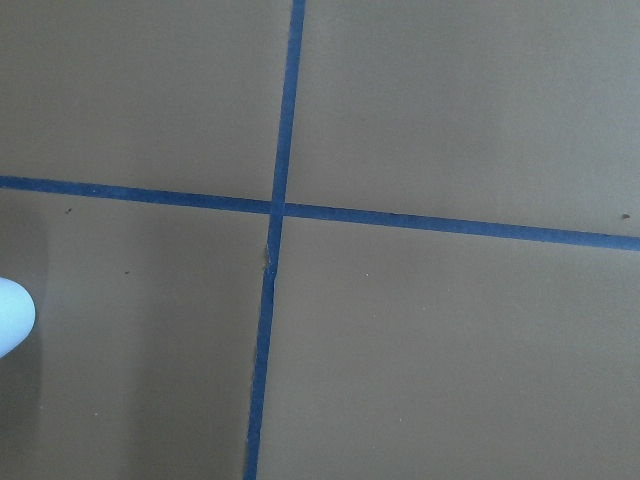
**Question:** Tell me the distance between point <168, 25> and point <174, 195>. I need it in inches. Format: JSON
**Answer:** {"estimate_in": 5.1}

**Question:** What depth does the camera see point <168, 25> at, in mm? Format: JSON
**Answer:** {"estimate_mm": 350}

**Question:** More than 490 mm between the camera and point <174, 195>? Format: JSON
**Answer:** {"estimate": false}

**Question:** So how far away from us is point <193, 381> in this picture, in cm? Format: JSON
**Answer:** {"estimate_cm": 35.2}

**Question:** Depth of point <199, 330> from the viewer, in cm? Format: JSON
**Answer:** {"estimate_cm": 35.2}

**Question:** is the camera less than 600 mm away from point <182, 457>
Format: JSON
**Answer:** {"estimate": true}

